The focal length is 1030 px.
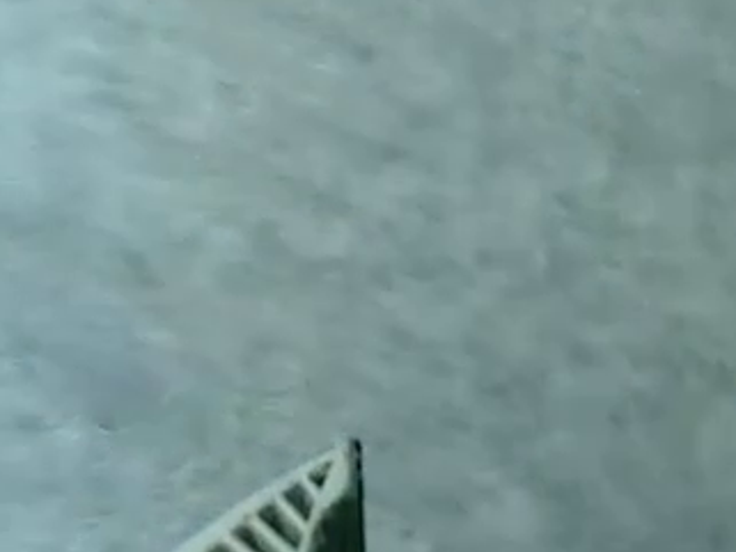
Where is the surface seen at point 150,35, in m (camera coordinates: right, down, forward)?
(-0.055, -0.062, 0.275)

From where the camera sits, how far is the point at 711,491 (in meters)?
0.228

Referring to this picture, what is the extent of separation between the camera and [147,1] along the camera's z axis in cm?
27.9

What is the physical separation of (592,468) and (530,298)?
4.3 cm

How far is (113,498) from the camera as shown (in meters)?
0.234

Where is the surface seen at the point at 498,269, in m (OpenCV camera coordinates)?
(0.032, -0.002, 0.249)

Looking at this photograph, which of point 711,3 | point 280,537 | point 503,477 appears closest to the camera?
point 280,537

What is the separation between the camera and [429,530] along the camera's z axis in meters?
0.228

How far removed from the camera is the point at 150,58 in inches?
10.75

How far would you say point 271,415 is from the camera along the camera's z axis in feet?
0.783

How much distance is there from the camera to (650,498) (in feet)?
0.749

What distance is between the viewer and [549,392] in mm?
238

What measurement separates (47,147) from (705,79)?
0.168m

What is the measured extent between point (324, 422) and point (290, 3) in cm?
11.3

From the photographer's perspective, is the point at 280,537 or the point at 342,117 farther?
the point at 342,117

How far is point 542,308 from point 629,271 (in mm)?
24

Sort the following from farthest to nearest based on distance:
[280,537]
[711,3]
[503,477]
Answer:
[711,3] > [503,477] > [280,537]

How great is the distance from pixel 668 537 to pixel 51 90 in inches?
7.28

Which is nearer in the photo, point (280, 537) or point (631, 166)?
point (280, 537)

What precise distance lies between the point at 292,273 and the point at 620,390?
83 mm

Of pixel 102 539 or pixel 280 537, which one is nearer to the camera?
pixel 280 537

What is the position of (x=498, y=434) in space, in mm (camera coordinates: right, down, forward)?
(30, 36, 235)

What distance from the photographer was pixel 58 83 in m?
0.271
